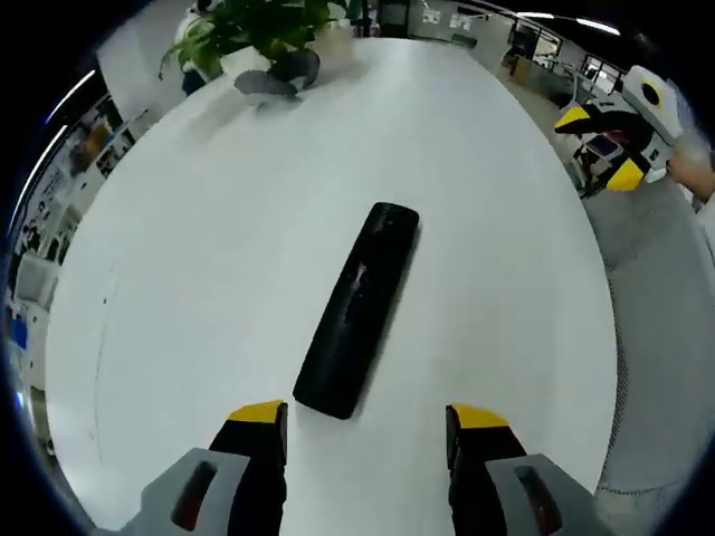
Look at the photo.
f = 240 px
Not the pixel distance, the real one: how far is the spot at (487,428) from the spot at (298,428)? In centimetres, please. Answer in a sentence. It's about 11 centimeters.
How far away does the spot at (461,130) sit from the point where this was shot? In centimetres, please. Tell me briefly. Approximately 25 centimeters.
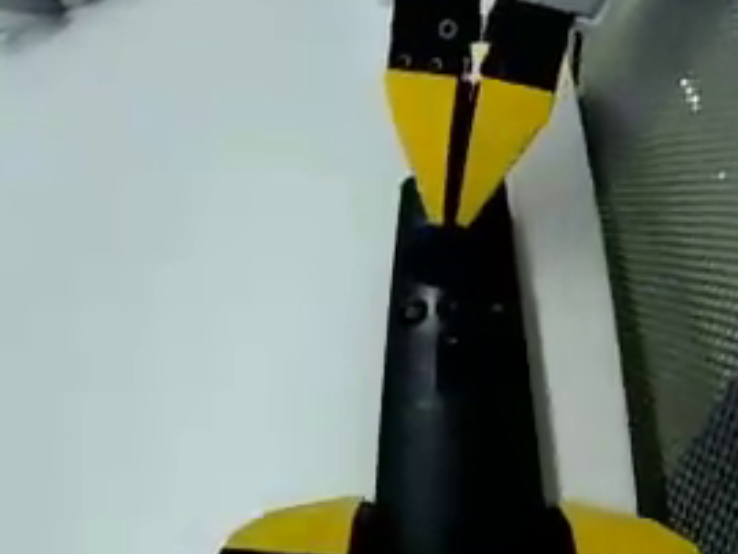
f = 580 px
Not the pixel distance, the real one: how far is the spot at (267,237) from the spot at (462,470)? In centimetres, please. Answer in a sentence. It's about 12 centimeters.
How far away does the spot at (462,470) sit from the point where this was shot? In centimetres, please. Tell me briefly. Approximately 13 centimeters.
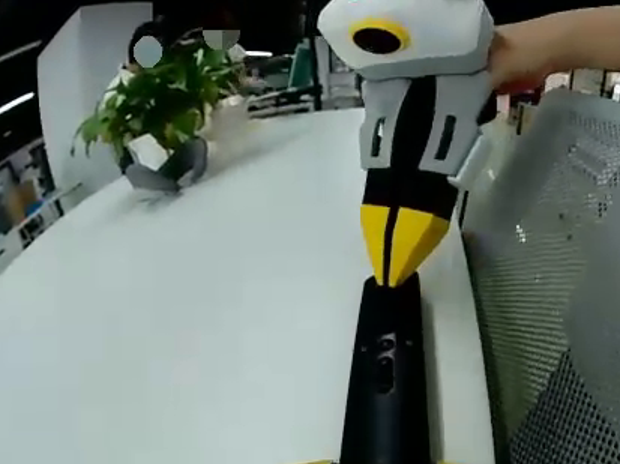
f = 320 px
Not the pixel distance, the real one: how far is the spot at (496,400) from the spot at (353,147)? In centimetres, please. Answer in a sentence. It's about 56 centimeters.
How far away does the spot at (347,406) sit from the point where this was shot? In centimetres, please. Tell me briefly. Approximately 13 centimeters.
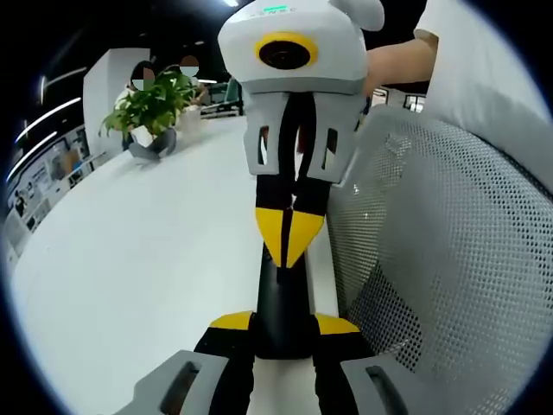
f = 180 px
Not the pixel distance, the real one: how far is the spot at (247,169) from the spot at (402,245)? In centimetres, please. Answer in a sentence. It's about 30 centimeters.
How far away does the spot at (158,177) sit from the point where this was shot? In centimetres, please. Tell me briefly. Approximately 34 centimeters.
